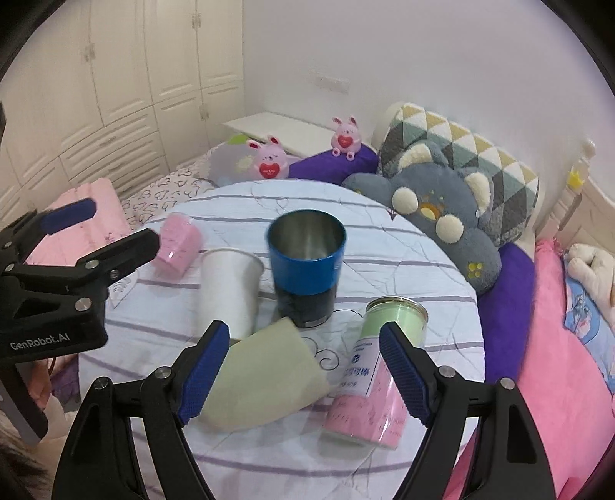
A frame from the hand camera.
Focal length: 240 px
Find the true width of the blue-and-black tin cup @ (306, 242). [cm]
6 centimetres.
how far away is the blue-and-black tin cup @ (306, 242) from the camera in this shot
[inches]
8 inches.
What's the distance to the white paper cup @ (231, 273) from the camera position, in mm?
215 millimetres.
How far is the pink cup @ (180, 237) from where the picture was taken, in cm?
26 centimetres.
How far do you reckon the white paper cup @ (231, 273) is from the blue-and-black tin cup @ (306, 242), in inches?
3 inches.
